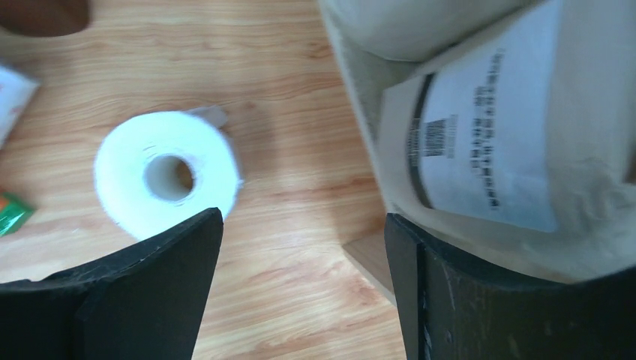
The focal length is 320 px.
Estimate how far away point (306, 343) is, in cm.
40.8
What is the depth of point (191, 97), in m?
0.37
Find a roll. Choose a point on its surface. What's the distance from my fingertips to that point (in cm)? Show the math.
Where the fingertips would meet: pixel (301, 217), depth ≈ 14.9 cm
Roll: pixel (164, 142), depth ≈ 25.8 cm
Ahead = object depth - fingertip depth = 25.8 - 14.9 = 10.9 cm
Right of the fingertips ≈ -11.5 cm
Down from the fingertips ≈ -4.7 cm
Straight-line distance = √(ahead² + right² + down²) = √(10.9² + (-11.5)² + (-4.7)²) = 16.5 cm
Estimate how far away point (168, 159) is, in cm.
26.8
